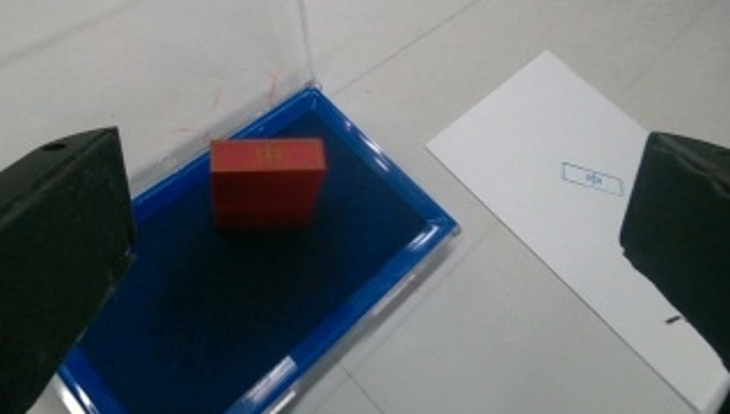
**Report the depth value at the spot at <623, 275>. Give it in cm. Format: JSON**
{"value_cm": 21.5}

**Which lies at the greater depth: the spot at <335, 10> or the spot at <323, 133>? Format: JSON**
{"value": "spot at <335, 10>"}

**distance from camera to the spot at <525, 261> (cm)? Format: JSON**
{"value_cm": 20.8}

